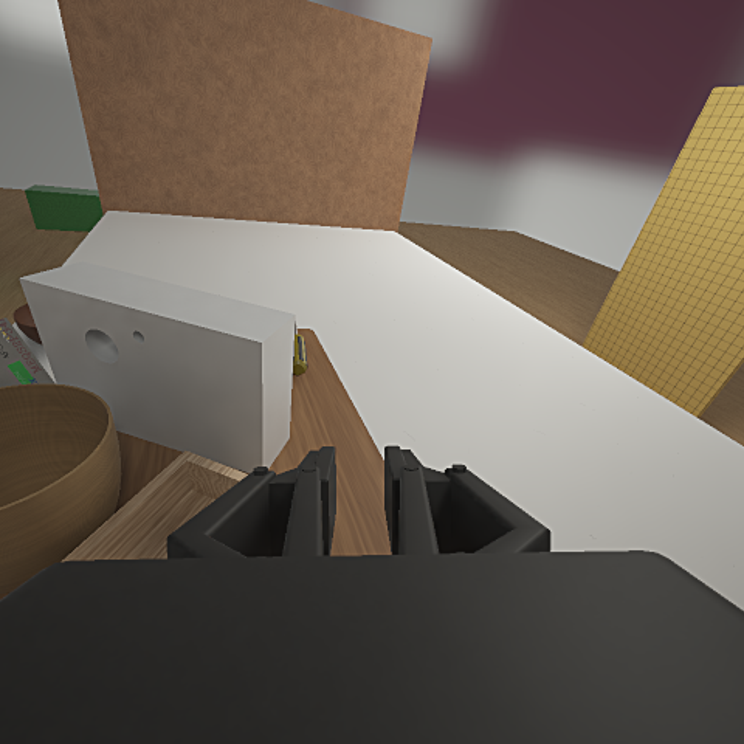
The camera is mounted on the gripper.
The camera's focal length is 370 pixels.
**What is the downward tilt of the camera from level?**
32°.

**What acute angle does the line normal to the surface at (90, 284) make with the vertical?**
0°.

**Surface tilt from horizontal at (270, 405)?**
90°.

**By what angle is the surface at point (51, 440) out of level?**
79°.

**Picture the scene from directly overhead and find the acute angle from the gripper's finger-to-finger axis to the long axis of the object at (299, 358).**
80°.

